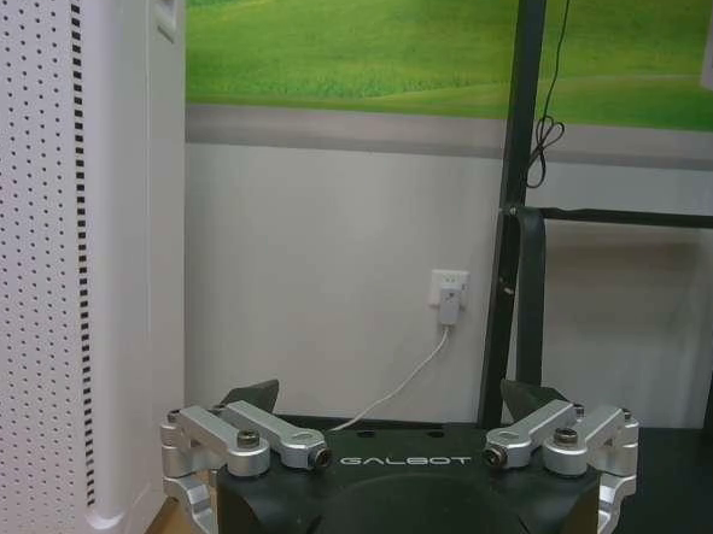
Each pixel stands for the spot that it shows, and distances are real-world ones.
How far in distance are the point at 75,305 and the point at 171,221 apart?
24.4cm

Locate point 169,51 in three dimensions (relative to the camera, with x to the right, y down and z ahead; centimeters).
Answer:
(-28.4, -32.9, 73.4)

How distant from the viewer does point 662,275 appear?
3.560ft

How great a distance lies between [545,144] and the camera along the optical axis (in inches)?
41.23

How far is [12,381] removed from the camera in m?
0.584

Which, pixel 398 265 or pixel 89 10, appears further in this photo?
pixel 398 265

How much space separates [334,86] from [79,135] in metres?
0.610

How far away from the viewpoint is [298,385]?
113.1cm

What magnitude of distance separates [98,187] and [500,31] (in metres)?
0.868

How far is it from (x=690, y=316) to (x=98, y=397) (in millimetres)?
1224

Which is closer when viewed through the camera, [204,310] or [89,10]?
[89,10]

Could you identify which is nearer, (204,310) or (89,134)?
(89,134)

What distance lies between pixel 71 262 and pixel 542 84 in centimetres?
96.2

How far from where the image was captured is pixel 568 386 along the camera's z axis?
1118 mm

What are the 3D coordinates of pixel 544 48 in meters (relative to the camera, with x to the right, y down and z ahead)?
(0.407, -0.472, 1.024)

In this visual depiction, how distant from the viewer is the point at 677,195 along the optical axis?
3.487 feet

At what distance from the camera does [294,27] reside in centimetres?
102.8

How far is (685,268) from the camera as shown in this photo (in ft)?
3.550

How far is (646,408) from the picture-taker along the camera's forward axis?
1.128m

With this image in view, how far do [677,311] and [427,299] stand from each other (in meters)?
0.593

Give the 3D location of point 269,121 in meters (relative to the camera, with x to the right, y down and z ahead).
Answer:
(-0.190, -0.320, 1.054)
